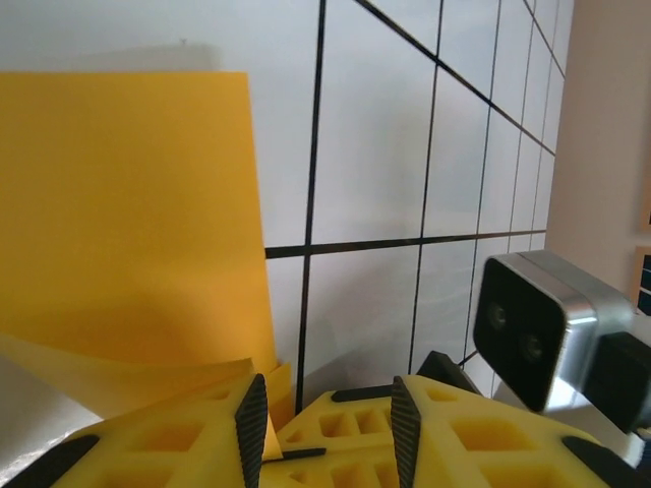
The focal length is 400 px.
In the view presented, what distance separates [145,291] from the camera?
0.332 feet

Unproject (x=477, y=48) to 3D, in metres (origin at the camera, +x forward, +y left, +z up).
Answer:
(0.266, -0.102, 0.132)

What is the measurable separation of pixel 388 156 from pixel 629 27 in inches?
22.24

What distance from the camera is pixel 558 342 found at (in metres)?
0.114

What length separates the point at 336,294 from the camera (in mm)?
171

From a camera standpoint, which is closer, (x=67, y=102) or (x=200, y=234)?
(x=67, y=102)

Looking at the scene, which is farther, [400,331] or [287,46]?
[400,331]

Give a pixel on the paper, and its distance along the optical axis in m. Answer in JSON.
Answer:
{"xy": [122, 203], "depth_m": 0.095}

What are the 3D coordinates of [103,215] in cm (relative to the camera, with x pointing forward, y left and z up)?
(9.1, 5.0, 0.7)

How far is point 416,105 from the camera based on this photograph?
207 mm

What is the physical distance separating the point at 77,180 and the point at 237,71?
56 millimetres

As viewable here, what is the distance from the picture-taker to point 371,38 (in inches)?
6.67

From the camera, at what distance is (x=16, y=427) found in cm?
8.4

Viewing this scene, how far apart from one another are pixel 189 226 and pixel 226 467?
65mm

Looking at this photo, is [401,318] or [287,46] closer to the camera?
[287,46]

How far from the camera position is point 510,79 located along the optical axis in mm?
332

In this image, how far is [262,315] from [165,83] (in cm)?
7.6

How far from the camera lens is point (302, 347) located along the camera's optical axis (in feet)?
0.516
